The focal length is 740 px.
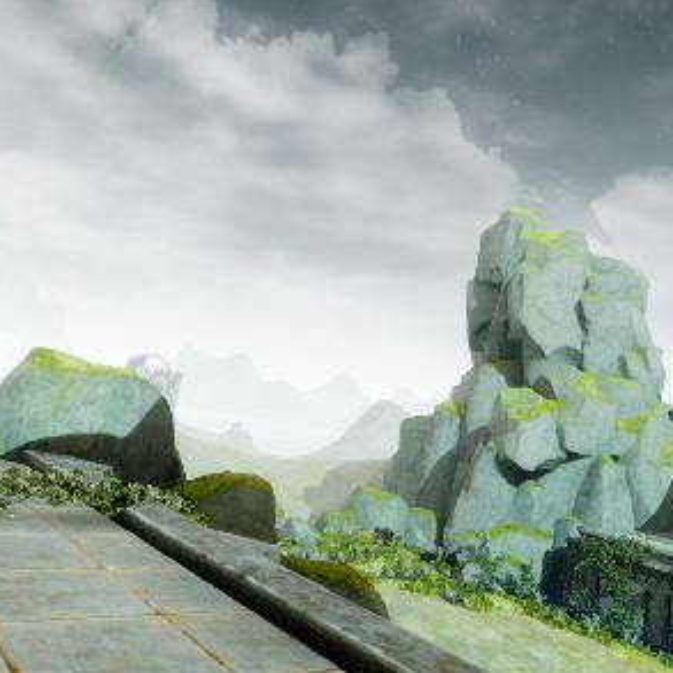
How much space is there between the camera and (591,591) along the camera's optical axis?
108 ft

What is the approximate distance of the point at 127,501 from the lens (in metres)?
8.81

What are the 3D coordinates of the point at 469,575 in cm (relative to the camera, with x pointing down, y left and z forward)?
(952, -538, 3043)

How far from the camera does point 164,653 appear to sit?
5172 mm

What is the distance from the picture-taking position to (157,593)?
6491mm

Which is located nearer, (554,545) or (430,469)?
(554,545)

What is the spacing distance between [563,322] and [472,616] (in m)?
19.1

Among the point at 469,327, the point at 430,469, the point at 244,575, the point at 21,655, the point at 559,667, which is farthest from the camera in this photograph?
the point at 469,327

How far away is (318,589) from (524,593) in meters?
28.7

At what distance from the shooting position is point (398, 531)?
36839mm

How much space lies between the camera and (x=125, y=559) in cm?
745

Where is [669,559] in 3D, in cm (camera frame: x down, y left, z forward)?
(882, -1334, 3011)

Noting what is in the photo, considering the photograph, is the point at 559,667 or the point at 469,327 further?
the point at 469,327

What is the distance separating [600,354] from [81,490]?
115 ft

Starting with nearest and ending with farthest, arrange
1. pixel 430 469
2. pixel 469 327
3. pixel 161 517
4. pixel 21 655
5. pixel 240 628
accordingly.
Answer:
pixel 21 655
pixel 240 628
pixel 161 517
pixel 430 469
pixel 469 327

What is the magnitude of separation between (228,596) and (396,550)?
93.3 feet

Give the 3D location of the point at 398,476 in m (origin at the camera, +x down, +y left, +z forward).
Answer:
(11.93, -5.41, 64.64)

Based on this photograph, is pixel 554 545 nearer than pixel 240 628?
No

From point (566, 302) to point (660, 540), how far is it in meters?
13.4

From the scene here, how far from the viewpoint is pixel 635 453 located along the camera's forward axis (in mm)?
36117

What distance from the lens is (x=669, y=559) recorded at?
30.1m

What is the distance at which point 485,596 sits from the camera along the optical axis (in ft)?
95.1

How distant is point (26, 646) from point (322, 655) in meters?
2.02
